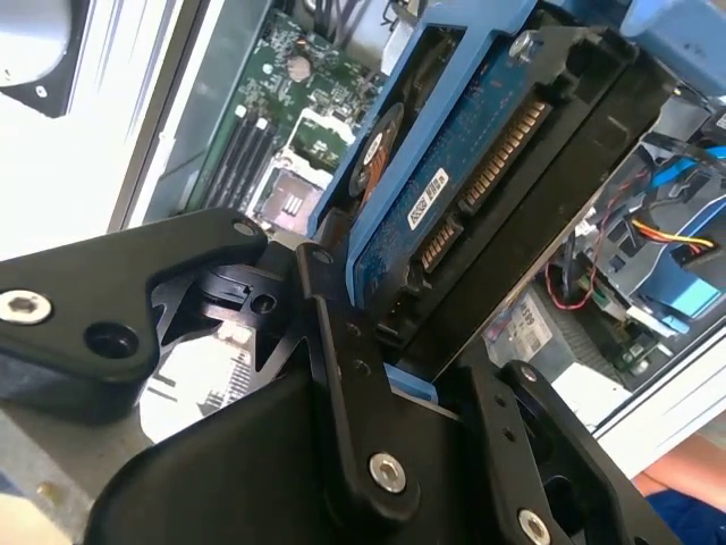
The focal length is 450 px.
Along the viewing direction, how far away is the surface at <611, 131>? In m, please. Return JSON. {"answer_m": 0.080}
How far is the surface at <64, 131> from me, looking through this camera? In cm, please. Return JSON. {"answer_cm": 45.1}
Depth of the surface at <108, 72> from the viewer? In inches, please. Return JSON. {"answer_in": 16.7}
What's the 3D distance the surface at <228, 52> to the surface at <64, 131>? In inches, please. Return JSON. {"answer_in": 9.6}
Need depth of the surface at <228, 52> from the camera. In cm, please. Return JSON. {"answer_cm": 32.3}
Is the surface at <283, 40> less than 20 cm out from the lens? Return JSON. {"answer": false}
